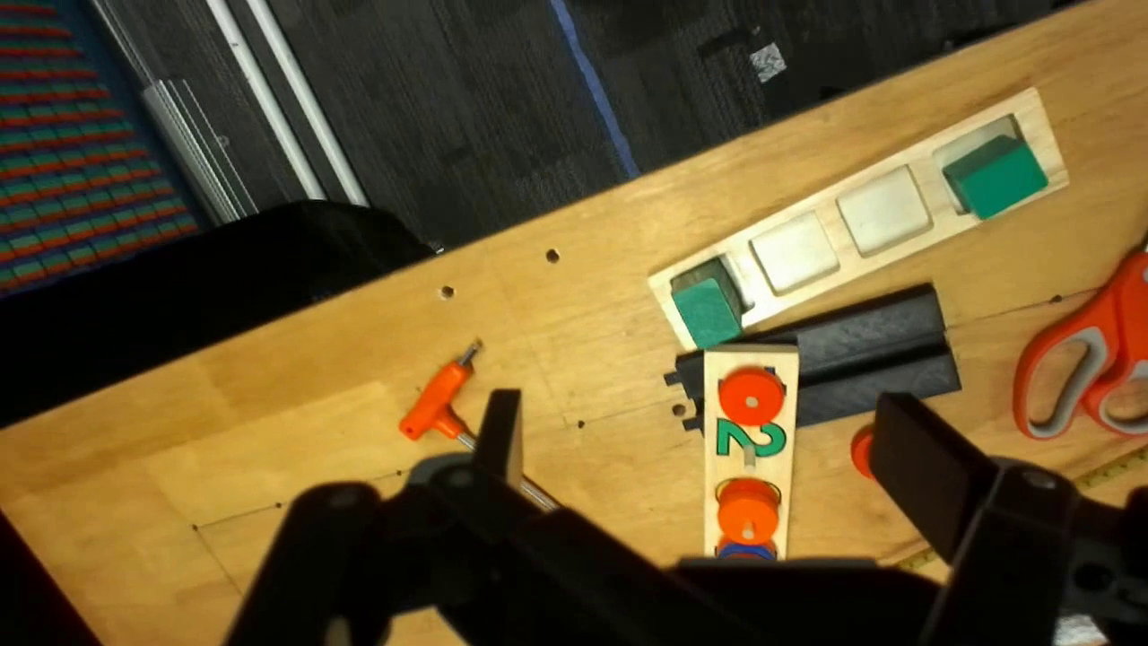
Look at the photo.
(1) How far does the tray @ x=794, y=253 lie from the point of view of this shot in centimeters? Round it. Leave out the unit.
Solution: 38
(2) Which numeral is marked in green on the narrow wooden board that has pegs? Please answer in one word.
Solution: Two
(3) Does the tray @ x=794, y=253 measure less than 3 cm from side to side?
Solution: Nope.
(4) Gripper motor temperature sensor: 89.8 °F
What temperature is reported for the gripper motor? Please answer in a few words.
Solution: 89.8 °F
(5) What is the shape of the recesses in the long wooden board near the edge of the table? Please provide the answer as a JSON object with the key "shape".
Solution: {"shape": "square"}
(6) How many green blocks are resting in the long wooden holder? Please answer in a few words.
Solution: Two green blocks.
